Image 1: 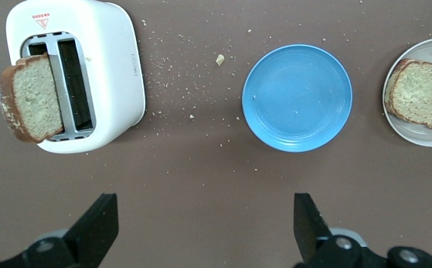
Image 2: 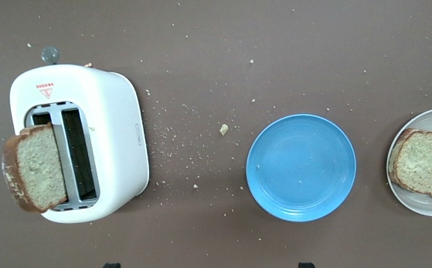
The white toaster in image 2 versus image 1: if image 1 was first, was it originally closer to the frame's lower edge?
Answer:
no
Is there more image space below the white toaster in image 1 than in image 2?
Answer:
yes
